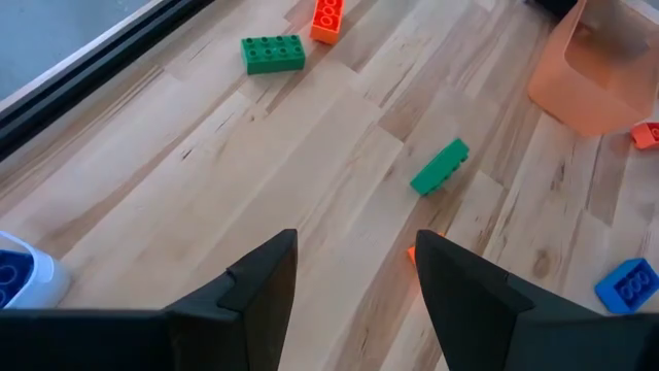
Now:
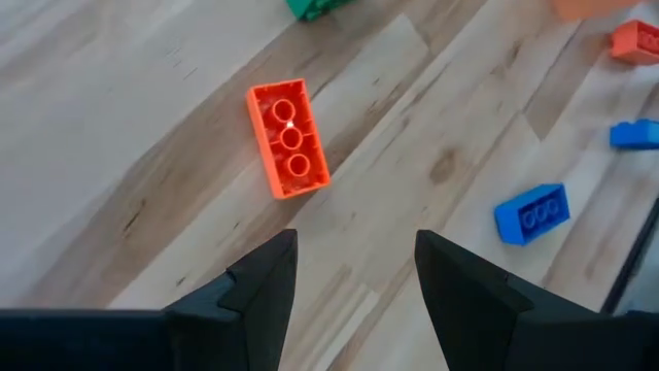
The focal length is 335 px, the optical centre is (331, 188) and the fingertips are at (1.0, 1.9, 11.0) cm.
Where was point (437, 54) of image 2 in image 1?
[509, 188]
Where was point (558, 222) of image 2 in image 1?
[652, 289]
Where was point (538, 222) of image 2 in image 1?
[635, 292]
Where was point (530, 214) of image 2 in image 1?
[626, 288]
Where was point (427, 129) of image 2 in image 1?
[520, 240]
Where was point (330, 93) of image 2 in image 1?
[452, 234]
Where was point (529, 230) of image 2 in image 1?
[631, 300]
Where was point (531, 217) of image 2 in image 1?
[628, 290]
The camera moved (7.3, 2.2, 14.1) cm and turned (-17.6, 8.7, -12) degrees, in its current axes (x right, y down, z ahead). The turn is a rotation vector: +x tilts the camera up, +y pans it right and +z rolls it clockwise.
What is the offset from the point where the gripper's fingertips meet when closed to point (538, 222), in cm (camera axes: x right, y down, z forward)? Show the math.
Match in image 1: (635, 292)
Lens distortion: small, but the shift is too small to rely on once the turn is undone
Estimated depth ~ 28.0 cm
Right of the camera ~ 17.5 cm
Down from the camera ~ 2.8 cm
From the fingertips = (right, down, depth) - fingertips = (17.5, 2.8, 28.0) - (1.0, 1.9, 11.0) = (16.5, 0.9, 17.0) cm
If I closed now, would that point be between the fingertips? no
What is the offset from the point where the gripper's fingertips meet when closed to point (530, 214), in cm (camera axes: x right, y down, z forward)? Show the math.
Match in image 1: (626, 288)
Lens distortion: small, but the shift is too small to rely on once the turn is undone
Estimated depth ~ 27.4 cm
Right of the camera ~ 16.5 cm
Down from the camera ~ 2.2 cm
From the fingertips = (right, down, depth) - fingertips = (16.5, 2.2, 27.4) - (1.0, 1.9, 11.0) = (15.5, 0.3, 16.4) cm
If I closed now, would that point be between the fingertips? no
